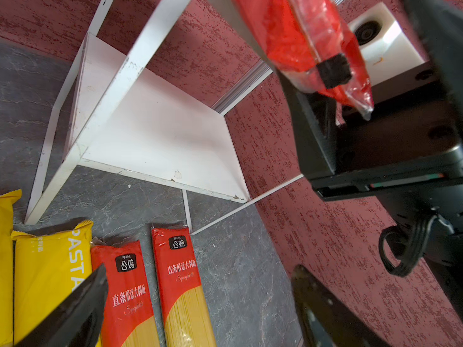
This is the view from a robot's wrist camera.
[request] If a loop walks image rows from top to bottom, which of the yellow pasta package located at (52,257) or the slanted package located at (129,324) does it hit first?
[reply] the yellow pasta package
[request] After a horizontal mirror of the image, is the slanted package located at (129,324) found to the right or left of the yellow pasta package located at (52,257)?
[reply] left
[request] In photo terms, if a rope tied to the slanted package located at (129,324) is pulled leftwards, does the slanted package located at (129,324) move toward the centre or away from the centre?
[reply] away from the centre
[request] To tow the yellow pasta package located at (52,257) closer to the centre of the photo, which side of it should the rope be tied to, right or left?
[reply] right
